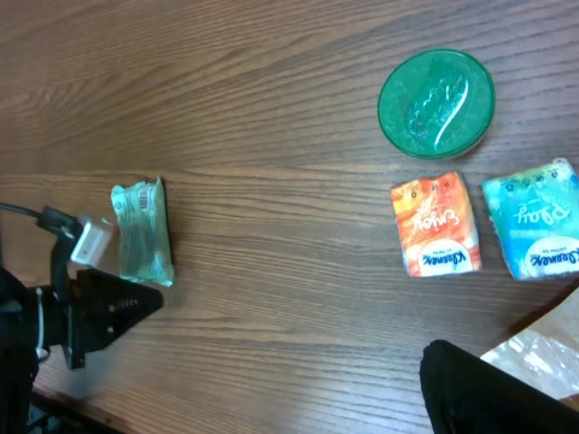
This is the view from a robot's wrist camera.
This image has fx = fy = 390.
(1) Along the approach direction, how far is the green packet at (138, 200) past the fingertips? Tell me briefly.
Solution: About 14.2 inches along the axis.
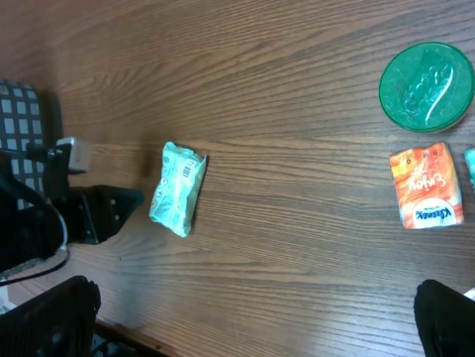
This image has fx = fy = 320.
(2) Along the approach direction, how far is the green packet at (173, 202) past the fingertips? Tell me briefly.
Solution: About 13.7 inches along the axis.
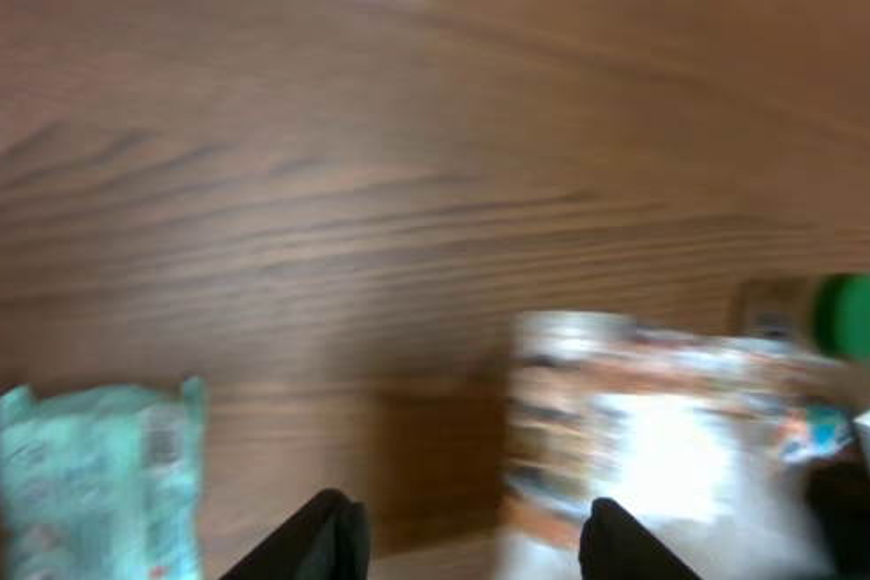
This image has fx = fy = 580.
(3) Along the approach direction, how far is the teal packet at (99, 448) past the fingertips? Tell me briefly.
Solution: About 4.7 inches along the axis.
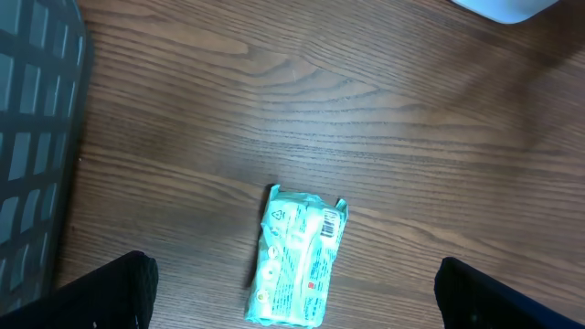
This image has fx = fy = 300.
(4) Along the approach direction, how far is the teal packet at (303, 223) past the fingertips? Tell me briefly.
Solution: About 5.8 inches along the axis.
